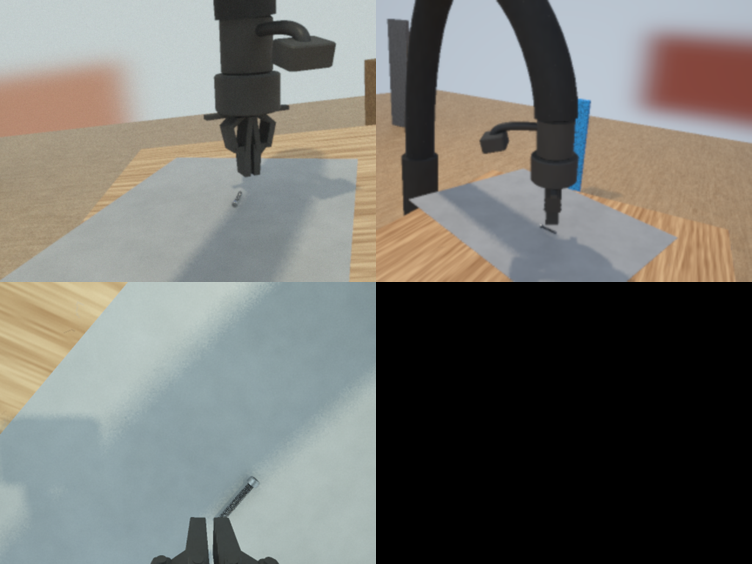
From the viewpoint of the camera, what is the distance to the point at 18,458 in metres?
0.170

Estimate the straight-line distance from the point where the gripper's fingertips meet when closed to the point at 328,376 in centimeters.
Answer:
11.6

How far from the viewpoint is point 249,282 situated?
15.0 cm

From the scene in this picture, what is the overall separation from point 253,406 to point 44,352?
12.4 cm

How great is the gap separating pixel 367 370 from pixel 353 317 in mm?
32

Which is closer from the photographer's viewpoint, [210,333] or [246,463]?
[210,333]

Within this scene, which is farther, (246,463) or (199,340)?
(246,463)

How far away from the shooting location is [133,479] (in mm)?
177

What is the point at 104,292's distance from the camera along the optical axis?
0.490 ft

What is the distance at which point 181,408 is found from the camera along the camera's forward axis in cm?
16.6

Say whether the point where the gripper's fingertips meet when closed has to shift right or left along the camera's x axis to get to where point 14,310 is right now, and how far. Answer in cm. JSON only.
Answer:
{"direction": "left", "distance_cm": 10.5}

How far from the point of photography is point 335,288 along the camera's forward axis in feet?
0.502

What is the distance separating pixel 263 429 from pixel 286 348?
4.9 centimetres

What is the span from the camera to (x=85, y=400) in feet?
0.534

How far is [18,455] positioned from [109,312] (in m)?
0.101

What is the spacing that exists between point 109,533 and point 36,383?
106 millimetres

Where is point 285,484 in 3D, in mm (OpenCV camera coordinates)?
(64, 40, 182)

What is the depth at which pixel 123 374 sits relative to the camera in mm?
160

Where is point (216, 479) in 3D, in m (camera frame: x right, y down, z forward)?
(0.019, 0.036, 0.179)

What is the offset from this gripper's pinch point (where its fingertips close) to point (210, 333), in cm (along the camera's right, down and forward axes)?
(0.1, -11.2, 0.4)

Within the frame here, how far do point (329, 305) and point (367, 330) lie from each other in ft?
0.089

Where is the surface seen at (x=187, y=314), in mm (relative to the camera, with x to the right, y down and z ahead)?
(-1, -60, 153)

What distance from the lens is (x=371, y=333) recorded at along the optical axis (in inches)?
6.30
